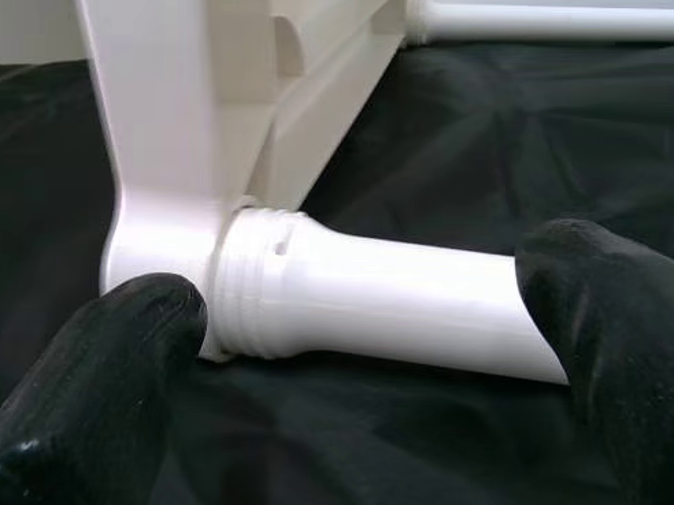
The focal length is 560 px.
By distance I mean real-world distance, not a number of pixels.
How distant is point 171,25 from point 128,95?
0.022 metres

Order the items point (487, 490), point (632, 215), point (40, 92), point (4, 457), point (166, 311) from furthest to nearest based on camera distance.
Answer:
1. point (40, 92)
2. point (632, 215)
3. point (487, 490)
4. point (166, 311)
5. point (4, 457)

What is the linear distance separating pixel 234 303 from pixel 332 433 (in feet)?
0.136

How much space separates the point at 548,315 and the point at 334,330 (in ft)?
0.223

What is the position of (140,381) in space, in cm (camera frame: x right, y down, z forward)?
(-2.6, 1.7, 7.3)

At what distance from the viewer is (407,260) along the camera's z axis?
0.149 metres

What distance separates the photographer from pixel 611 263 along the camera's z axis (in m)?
0.078

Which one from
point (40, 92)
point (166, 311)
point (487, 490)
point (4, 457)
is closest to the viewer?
point (4, 457)

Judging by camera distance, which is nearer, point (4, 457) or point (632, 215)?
point (4, 457)

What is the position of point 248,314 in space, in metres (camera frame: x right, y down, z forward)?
(-0.024, 0.016, 0.147)

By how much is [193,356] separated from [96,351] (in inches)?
1.11

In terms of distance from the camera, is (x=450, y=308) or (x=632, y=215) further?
(x=632, y=215)

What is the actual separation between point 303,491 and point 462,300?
0.196 feet

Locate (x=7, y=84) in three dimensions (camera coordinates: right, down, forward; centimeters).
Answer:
(-35.2, -18.0, 56.7)

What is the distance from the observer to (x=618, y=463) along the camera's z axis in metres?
0.074

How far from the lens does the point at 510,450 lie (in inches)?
5.57

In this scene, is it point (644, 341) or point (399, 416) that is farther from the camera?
point (399, 416)

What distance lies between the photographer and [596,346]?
0.077 meters

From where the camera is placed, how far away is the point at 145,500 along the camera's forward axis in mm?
76

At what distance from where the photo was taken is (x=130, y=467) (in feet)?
0.232

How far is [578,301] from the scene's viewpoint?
80 mm

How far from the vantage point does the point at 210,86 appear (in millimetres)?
136

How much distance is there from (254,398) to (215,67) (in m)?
0.087
